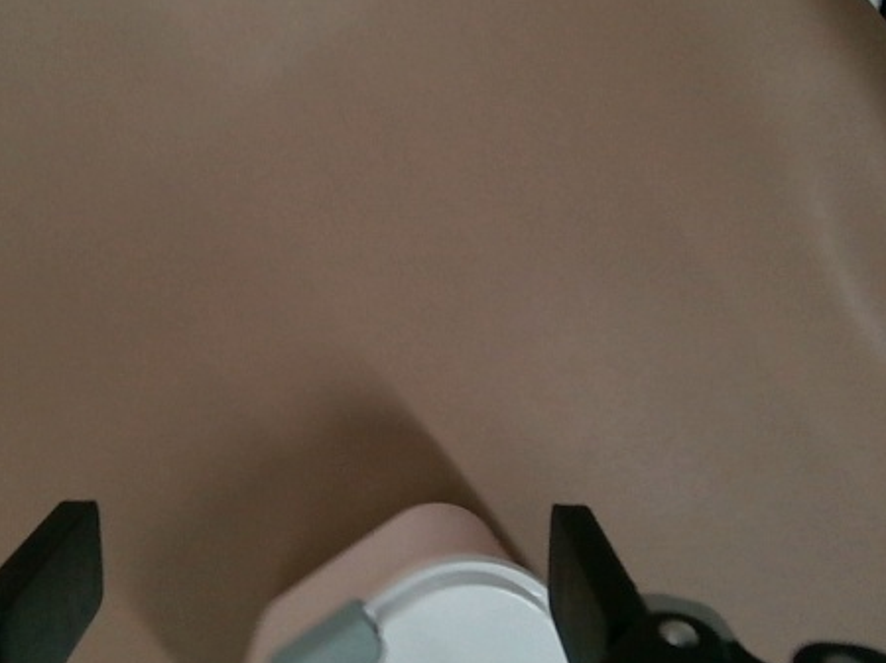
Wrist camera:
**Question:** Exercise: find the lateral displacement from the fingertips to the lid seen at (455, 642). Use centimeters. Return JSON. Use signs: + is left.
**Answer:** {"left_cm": -5.5}

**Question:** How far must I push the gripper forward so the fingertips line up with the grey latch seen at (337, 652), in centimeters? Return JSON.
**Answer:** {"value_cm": 22.6}

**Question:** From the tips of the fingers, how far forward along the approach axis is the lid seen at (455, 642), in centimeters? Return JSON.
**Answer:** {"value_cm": 23.2}

